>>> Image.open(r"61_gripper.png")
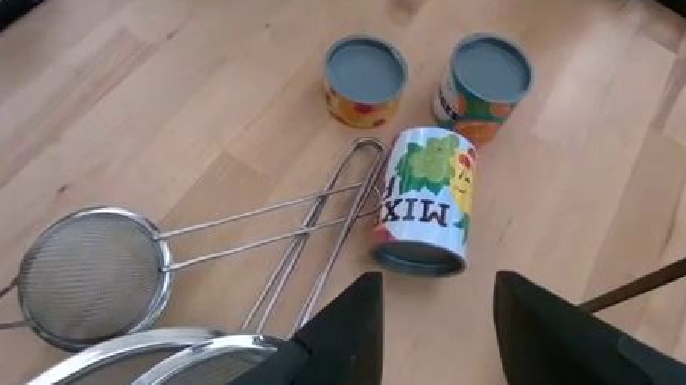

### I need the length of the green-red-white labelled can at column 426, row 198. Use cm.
10.3 cm

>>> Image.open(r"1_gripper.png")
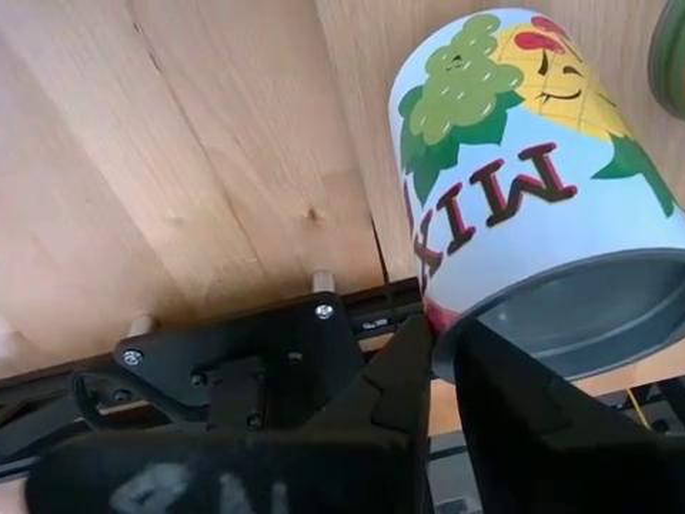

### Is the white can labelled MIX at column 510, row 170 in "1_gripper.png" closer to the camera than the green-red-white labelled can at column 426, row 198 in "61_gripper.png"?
Yes

